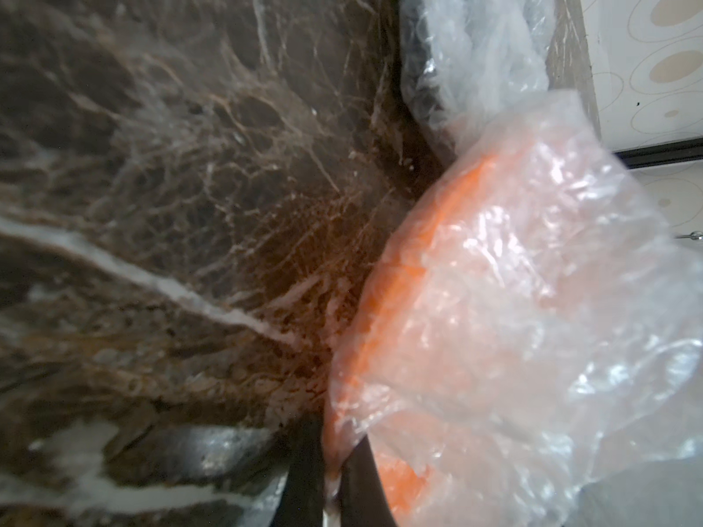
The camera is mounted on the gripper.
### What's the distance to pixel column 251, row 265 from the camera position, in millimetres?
81 mm.

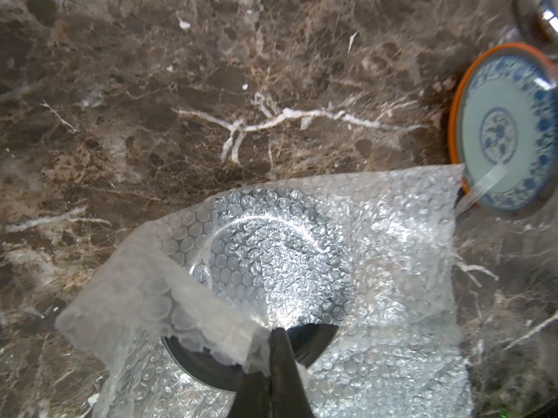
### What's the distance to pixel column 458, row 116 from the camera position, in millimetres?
214 mm.

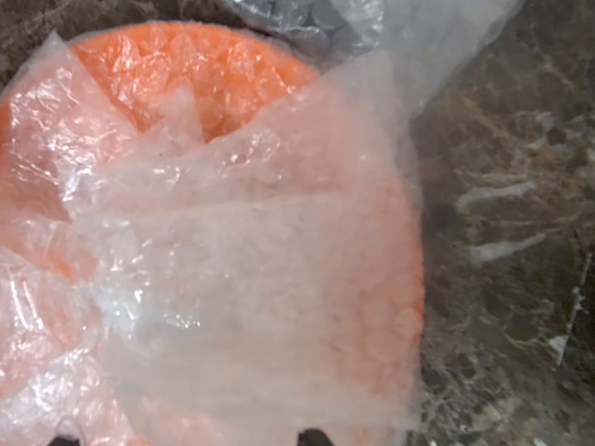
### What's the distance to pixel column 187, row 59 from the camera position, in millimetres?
123 mm.

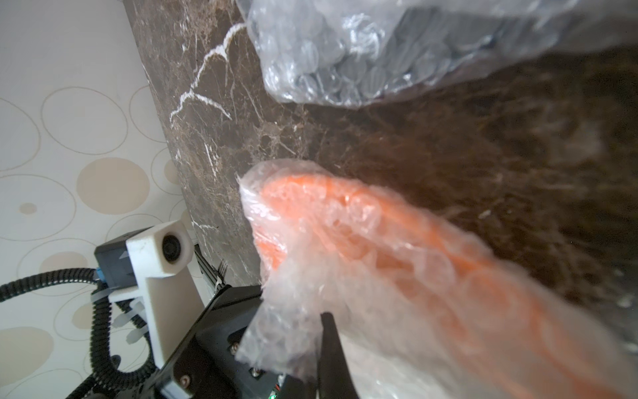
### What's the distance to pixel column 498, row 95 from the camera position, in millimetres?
65 mm.

